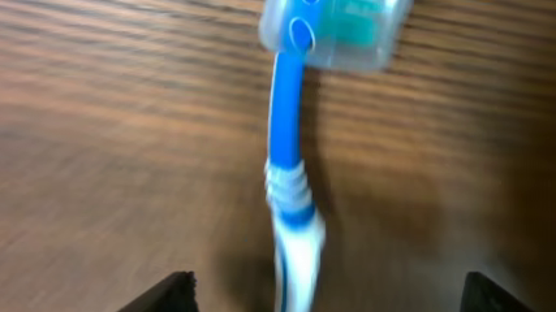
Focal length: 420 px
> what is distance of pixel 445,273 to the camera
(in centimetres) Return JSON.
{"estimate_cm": 10.6}
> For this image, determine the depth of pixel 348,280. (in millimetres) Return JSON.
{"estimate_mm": 110}
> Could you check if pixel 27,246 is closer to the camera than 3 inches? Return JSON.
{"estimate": false}
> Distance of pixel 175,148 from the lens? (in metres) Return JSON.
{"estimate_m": 0.100}
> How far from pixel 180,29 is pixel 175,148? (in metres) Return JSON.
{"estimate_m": 0.027}
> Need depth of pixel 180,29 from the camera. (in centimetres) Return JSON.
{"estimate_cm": 8.8}
